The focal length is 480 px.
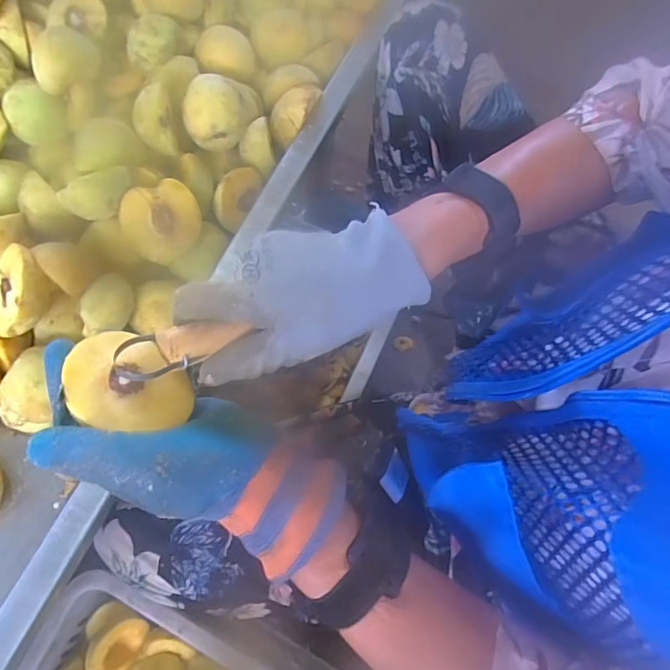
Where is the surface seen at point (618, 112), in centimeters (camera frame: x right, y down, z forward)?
(17.2, -14.0, 31.2)

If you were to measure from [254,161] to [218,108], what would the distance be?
0.195 feet

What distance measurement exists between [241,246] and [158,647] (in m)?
0.428

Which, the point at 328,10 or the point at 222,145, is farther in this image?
the point at 328,10

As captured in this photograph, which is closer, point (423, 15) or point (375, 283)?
point (375, 283)

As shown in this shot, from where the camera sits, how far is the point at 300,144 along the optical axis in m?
0.457

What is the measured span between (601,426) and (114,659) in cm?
51.5

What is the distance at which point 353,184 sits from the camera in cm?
99.0

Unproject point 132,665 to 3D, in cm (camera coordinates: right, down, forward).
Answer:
(-21.1, 33.8, 49.0)

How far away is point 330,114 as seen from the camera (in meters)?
0.477

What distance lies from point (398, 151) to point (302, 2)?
218 millimetres

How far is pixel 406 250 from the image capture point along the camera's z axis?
0.276 metres

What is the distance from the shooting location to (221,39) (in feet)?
1.556

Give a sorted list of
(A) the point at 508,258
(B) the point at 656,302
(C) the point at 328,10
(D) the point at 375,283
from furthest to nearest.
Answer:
(C) the point at 328,10
(A) the point at 508,258
(D) the point at 375,283
(B) the point at 656,302

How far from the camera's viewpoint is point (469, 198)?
29.9cm

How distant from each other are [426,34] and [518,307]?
0.327 m

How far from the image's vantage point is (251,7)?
1.779 feet

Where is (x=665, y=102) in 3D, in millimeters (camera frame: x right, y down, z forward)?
(187, -136, 293)

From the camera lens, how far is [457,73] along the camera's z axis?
475mm

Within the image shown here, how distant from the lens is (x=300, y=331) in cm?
26.8

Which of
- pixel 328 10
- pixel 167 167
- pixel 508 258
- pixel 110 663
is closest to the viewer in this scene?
pixel 508 258

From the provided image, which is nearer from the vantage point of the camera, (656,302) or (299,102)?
(656,302)

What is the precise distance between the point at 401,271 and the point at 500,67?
325mm
